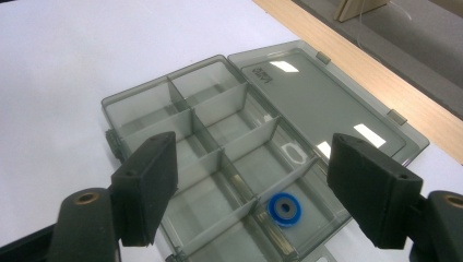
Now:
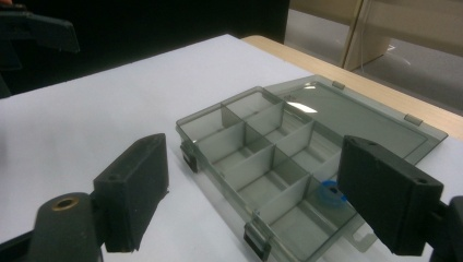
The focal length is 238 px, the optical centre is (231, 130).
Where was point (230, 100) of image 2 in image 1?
[180, 73]
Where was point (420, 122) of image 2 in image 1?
[404, 122]
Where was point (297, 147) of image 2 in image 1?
[255, 144]
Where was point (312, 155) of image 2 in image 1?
[273, 153]
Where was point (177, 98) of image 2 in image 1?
[122, 54]
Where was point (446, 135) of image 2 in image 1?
[427, 143]
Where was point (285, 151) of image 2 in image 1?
[238, 151]
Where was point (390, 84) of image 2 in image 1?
[384, 40]
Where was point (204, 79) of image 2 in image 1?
[162, 28]
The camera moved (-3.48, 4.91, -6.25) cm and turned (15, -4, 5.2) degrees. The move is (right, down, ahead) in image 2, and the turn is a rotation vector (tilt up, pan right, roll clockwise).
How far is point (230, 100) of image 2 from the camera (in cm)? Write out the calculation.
In image 1: (180, 73)
Lens distortion: small
With the camera's turn undone = (180, 73) rotated by (-15, 4, -5.2) degrees = (196, 141)
Parallax in y = 141 − 100 = 41 px
Pixels from centre = 141 − 130 = 11 px
Depth = (focal length × move down − pixels from centre × move ahead) ÷ parallax = (238 × 4.91 − 11 × (-6.25)) ÷ 41 = (1168.58 − (-68.75)) ÷ 41 = 1237.33 ÷ 41 = 30.2 cm
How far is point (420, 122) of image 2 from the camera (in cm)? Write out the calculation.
In image 1: (404, 122)
Lens distortion: small
With the camera's turn undone = (404, 122) rotated by (-15, 4, -5.2) degrees = (436, 169)
Parallax in y = 169 − 122 = 47 px
Pixels from centre = 169 − 130 = 39 px
Depth = (focal length × move down − pixels from centre × move ahead) ÷ parallax = (238 × 4.91 − 39 × (-6.25)) ÷ 47 = (1168.58 − (-243.75)) ÷ 47 = 1412.33 ÷ 47 = 30.0 cm
